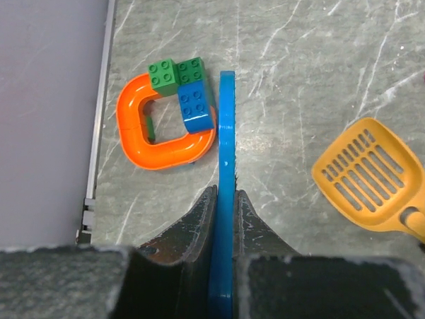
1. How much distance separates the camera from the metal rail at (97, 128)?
48.1 cm
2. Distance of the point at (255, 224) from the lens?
9.5 cm
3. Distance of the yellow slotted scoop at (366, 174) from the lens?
34.2 cm
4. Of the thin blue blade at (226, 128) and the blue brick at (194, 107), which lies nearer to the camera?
the thin blue blade
